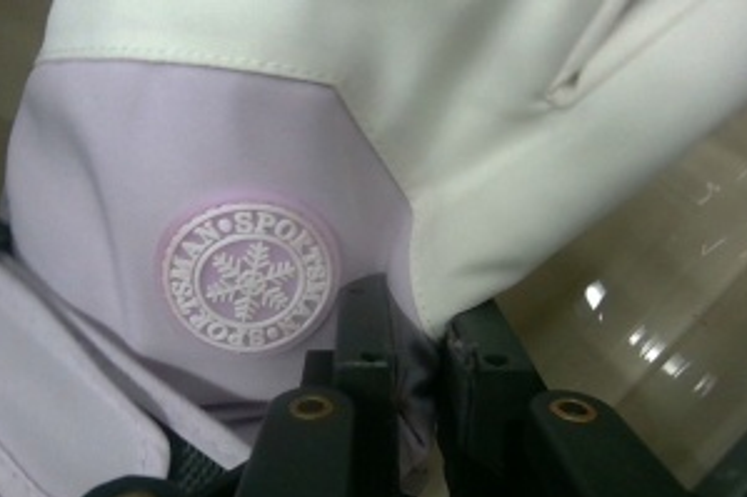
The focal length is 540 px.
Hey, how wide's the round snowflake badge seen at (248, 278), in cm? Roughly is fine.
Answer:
Roughly 3 cm.
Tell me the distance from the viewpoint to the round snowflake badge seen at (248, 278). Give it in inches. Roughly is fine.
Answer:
Roughly 3 in.
